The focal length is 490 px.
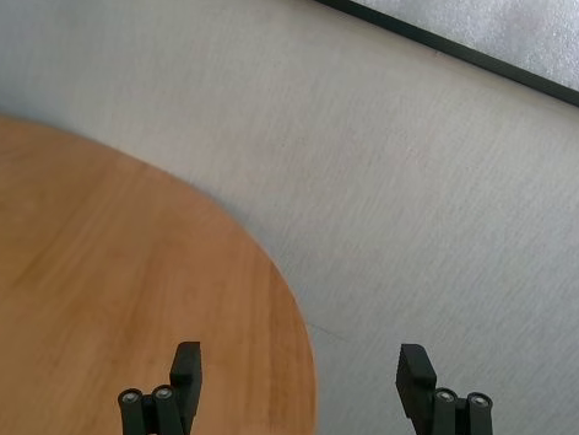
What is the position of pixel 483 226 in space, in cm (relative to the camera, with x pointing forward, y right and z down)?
(52.9, 20.9, 1.0)

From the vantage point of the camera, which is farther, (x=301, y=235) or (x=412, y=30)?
(x=301, y=235)

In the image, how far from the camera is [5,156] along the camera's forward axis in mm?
487

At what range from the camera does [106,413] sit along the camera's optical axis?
0.914ft

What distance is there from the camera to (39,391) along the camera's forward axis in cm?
27.5

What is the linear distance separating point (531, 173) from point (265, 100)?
285 millimetres

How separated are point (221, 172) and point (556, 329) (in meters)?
0.424

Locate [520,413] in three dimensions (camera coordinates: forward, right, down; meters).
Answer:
(0.606, 0.288, 0.244)

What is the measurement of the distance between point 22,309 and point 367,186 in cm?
36.0

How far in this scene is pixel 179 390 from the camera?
0.145 m

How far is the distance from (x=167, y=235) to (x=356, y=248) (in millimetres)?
224

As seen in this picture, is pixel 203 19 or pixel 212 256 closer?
pixel 212 256

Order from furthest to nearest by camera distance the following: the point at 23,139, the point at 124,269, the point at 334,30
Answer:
the point at 23,139 → the point at 334,30 → the point at 124,269

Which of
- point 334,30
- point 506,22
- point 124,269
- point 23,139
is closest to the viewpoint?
point 124,269

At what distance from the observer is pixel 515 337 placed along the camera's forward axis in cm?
56.9

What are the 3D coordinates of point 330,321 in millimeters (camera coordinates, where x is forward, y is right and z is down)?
(616, 52, 132)

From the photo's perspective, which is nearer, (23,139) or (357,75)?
(357,75)

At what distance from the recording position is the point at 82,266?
15.13 inches

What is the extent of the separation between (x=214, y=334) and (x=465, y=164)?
31.3 centimetres

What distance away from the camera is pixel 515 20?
1.419 feet

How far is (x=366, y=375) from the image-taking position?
63.4 cm

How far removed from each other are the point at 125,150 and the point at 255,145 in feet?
0.551

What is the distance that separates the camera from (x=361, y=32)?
0.484 metres
